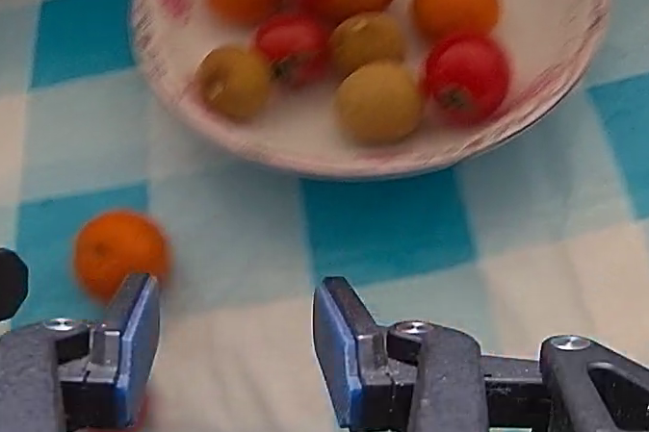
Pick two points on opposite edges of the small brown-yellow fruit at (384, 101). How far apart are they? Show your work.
Real span ≈ 2.8 cm
Endpoints: (338, 117), (419, 90)
Apparent span = √((419 - 338)² + (117 - 90)²) = 85 px
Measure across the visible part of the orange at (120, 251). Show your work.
Real span ≈ 3.3 cm
Endpoints: (73, 267), (166, 236)
Apparent span = √((166 - 73)² + (267 - 236)²) = 98 px
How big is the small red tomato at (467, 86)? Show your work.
Real span ≈ 3.0 cm
Endpoints: (467, 33), (467, 125)
Apparent span = 125 - 33 = 92 px
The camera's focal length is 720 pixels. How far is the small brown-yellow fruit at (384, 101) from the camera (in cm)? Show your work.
Depth = focal length · real span / apparent span = 720 · 2.8 / 85 = 23.7 cm
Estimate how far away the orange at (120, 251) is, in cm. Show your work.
Depth = focal length · real span / apparent span = 720 · 3.3 / 98 = 24.2 cm
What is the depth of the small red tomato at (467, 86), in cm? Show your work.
Depth = focal length · real span / apparent span = 720 · 3.0 / 92 = 23.5 cm
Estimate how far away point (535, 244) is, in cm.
21.8
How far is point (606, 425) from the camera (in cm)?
6.5
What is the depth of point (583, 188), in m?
0.223
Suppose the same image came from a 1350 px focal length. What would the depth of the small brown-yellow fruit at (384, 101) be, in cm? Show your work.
Depth = focal length · real span / apparent span = 1350 · 2.8 / 85 = 44.5 cm
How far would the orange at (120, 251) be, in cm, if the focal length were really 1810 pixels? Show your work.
Depth = focal length · real span / apparent span = 1810 · 3.3 / 98 = 60.9 cm
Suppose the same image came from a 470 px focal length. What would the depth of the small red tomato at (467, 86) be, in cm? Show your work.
Depth = focal length · real span / apparent span = 470 · 3.0 / 92 = 15.3 cm
